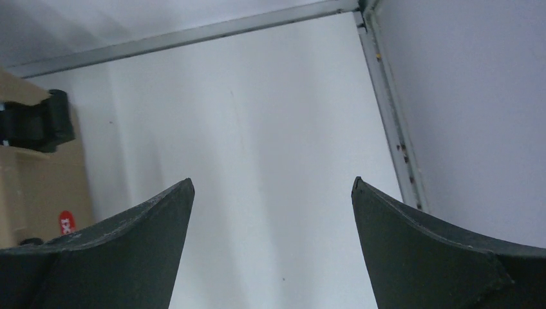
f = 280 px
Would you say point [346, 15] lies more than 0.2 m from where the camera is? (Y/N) Y
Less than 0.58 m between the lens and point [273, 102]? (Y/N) Y
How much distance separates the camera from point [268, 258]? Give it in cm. about 41.3 cm
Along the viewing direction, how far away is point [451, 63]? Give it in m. about 0.324 m
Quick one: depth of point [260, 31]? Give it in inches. about 17.7 in
